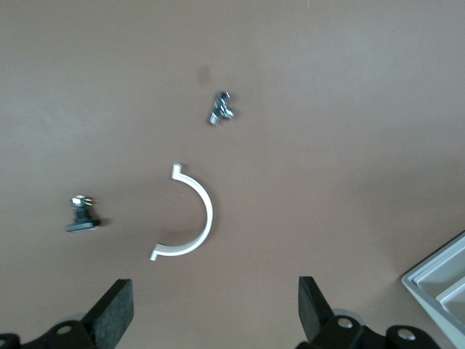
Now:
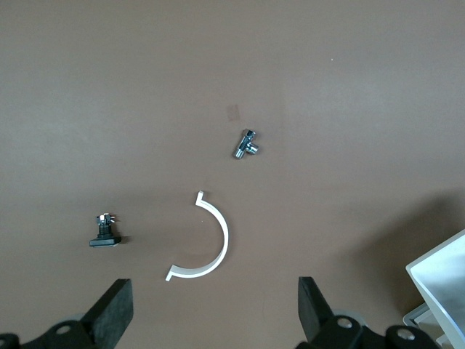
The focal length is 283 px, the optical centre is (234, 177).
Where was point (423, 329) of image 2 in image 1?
[423, 290]
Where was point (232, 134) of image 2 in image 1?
[204, 99]
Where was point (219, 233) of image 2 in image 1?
[201, 205]
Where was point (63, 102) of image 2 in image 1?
[17, 79]
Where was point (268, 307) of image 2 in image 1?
[260, 278]
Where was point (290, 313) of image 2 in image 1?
[284, 283]
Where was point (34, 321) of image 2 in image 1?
[22, 311]
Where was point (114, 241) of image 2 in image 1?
[92, 225]
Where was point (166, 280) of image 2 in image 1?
[152, 259]
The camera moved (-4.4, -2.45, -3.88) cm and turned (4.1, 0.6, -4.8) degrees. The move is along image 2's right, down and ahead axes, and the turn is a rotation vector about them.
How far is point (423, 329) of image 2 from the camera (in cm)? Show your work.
Match in image 1: (423, 290)
Lens distortion: small
Corrected for the turn = (423, 290) rotated by (-4.1, -0.6, 4.8) degrees = (414, 329)
Shift in x = 414 - 423 = -9 px, too small to triangulate
Depth ≈ 58.5 cm
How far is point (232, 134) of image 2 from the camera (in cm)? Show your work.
Match in image 1: (204, 99)
Lens distortion: small
Corrected for the turn = (204, 99) rotated by (-4.1, -0.6, 4.8) degrees = (207, 118)
Shift in x = 207 - 232 = -25 px
Pixels from centre = 207 - 234 = -27 px
Depth = (focal length × move right - pixels from centre × move ahead) / shift = (283 × (-4.4) - (-27) × (-3.88)) / (-25) = (-1245.2 - 104.76) / (-25) = -1349.96 / (-25) = 54.0 cm
